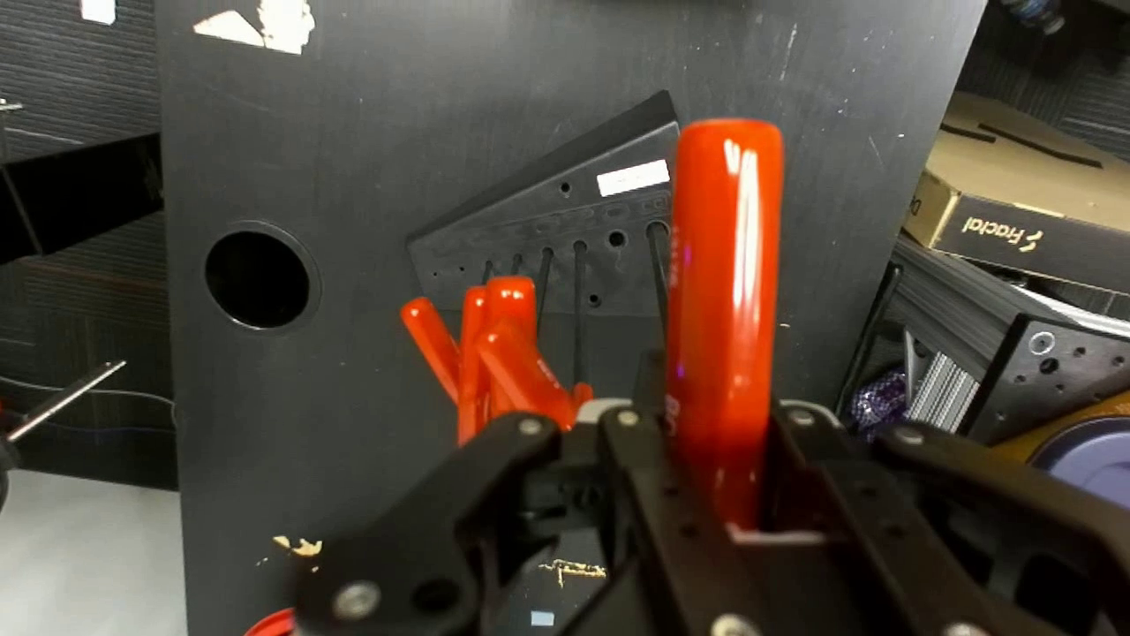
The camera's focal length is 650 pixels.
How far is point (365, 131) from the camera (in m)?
0.42
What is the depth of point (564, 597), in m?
0.57
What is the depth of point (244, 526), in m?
0.54
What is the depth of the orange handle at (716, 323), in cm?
12.6
